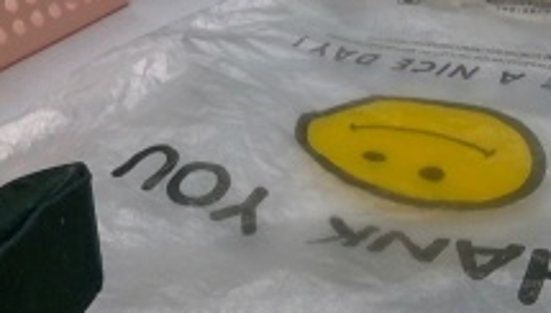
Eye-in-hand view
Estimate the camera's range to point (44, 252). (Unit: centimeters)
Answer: I'd estimate 7.5 centimeters.
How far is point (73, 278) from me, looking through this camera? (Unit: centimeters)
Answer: The depth is 8.1 centimeters.
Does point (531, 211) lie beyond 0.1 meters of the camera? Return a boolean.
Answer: true
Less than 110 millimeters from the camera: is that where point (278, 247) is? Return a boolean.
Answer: false
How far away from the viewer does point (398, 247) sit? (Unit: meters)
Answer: Looks like 0.220 meters.
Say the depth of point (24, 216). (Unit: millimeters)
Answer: Roughly 73 millimeters from the viewpoint.
